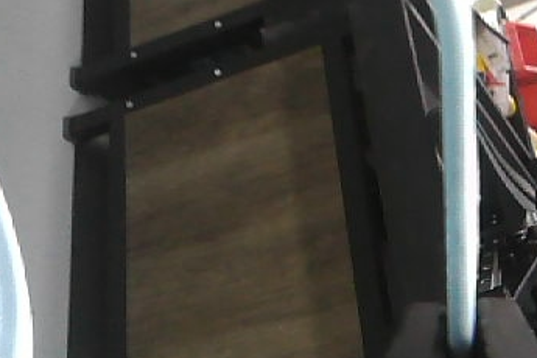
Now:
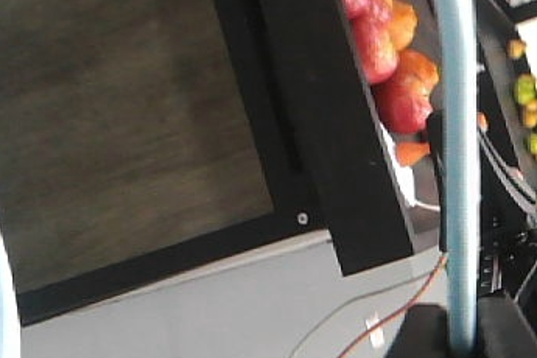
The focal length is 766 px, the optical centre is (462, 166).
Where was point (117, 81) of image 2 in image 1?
[252, 242]
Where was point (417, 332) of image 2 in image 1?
on the gripper
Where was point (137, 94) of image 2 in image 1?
[266, 253]
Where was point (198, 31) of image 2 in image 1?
[324, 205]
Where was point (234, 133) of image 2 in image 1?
[340, 288]
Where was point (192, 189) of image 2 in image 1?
[296, 335]
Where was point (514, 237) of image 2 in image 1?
moved
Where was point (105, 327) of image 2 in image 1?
out of view
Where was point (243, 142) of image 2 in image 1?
[346, 297]
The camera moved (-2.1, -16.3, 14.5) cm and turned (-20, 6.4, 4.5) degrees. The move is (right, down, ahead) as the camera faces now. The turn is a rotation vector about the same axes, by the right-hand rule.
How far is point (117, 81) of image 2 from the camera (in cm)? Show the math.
Same point in image 1: (252, 242)
Lens distortion: small
Corrected for the turn = (252, 242) rotated by (20, -6.4, -4.5) degrees = (146, -11)
Disparity in y = -11 - 81 = -92 px
Pixels from centre = -11 - 166 = -177 px
Depth = (focal length * move down - pixels from centre * move ahead) / disparity = (766 * (-16.3) - (-177) * 14.5) / (-92) = (-12485.8 - (-2566.5)) / (-92) = -9919.3 / (-92) = 107.8 cm
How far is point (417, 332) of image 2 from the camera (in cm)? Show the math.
Same point in image 1: it moves with the camera, so can't triangulate
Depth ~ 10.2 cm
